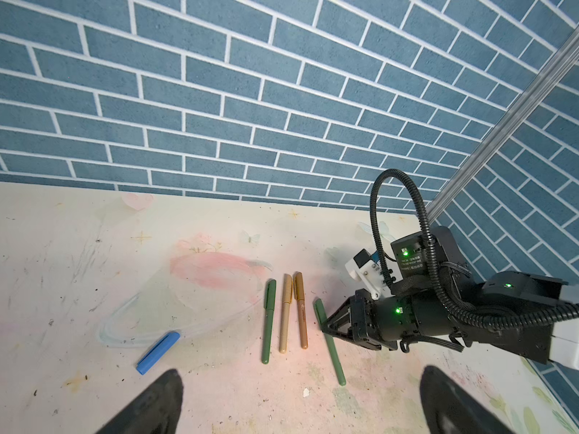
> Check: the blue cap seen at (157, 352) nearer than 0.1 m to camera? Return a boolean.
False
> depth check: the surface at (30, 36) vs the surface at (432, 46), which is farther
The surface at (432, 46)
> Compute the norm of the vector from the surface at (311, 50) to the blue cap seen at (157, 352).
Approximately 0.492 m
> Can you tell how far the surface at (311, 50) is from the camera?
Approximately 0.433 m
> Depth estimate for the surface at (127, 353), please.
Approximately 0.320 m
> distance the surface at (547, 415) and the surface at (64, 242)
Approximately 0.933 m
